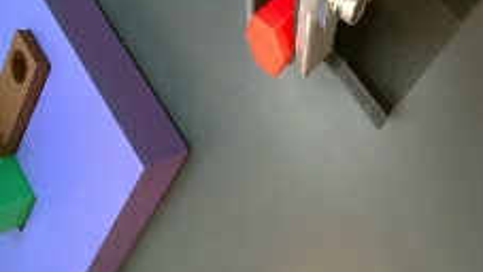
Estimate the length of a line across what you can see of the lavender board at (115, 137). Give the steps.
True size ≈ 12.6 cm
Edges: (24, 137), (179, 137)
Size in pixels = 179 - 24 = 155 px
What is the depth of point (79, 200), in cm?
24.4
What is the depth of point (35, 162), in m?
0.262
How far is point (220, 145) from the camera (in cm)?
25.7
